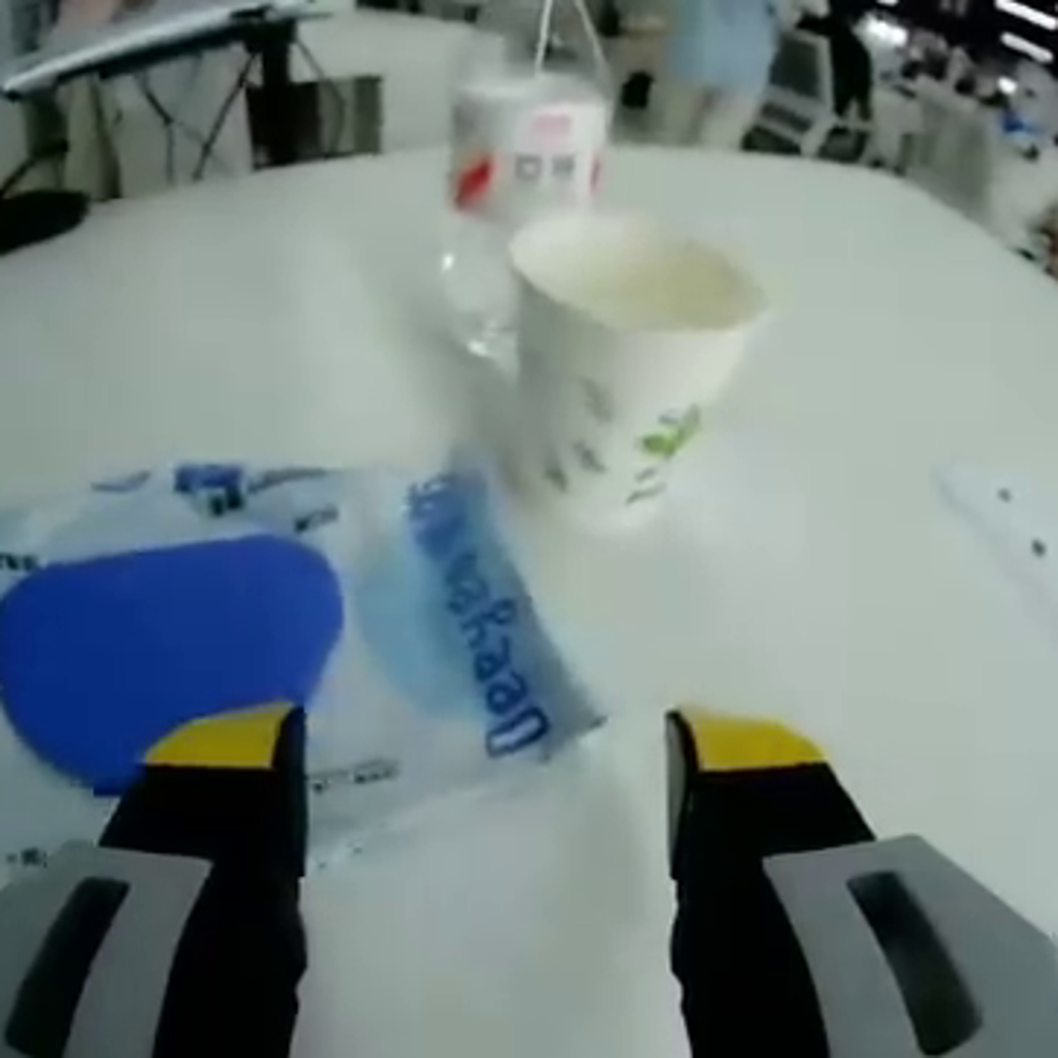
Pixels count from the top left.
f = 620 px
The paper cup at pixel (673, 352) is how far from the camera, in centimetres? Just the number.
14.4
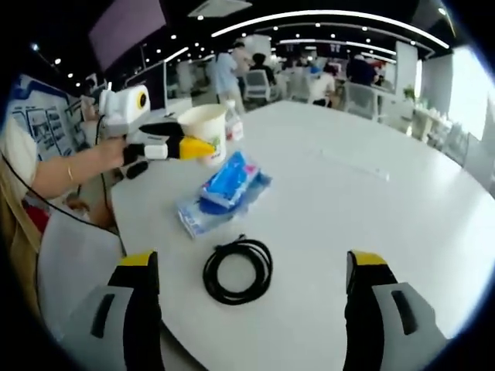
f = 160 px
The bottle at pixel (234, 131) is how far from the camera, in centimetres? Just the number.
43.8
